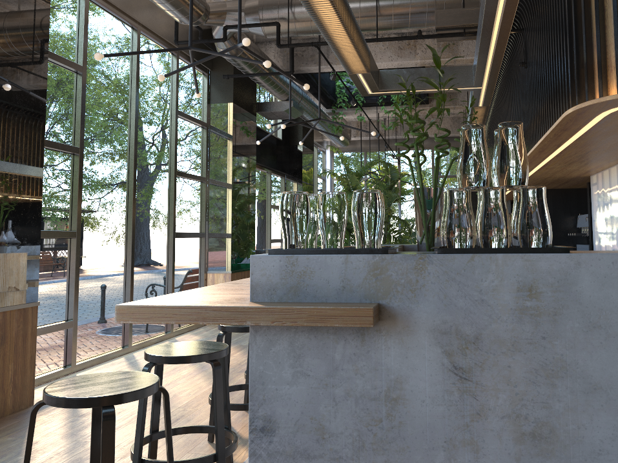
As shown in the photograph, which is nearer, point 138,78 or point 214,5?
point 214,5

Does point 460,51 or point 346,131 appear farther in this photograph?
point 346,131

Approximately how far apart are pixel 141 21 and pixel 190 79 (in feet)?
5.03

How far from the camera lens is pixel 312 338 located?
185 centimetres

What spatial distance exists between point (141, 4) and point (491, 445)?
21.3 feet

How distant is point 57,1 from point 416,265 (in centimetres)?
513

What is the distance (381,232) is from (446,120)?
45.1 feet

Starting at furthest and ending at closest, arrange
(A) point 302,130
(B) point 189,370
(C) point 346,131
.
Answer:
(C) point 346,131 > (A) point 302,130 > (B) point 189,370

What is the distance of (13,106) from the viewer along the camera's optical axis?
4407 mm

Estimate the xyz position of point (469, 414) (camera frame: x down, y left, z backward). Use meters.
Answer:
(0.55, -0.48, -1.73)

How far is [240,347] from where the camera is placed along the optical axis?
6.85 metres

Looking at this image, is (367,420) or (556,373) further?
(367,420)

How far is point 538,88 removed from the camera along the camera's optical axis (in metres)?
4.78

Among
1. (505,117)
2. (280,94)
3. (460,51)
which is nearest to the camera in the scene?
(505,117)

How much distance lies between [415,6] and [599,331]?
16.1 feet

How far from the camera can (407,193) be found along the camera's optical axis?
633 inches

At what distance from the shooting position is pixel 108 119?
20.7 ft

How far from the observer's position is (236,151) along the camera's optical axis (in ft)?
28.6

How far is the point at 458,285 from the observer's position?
1.74m

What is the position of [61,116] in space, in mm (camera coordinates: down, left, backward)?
(-1098, 2339, -5583)

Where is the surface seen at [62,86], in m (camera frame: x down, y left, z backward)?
(-1.38, 2.34, -5.59)

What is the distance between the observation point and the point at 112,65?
635 centimetres

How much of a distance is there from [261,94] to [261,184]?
1726 mm
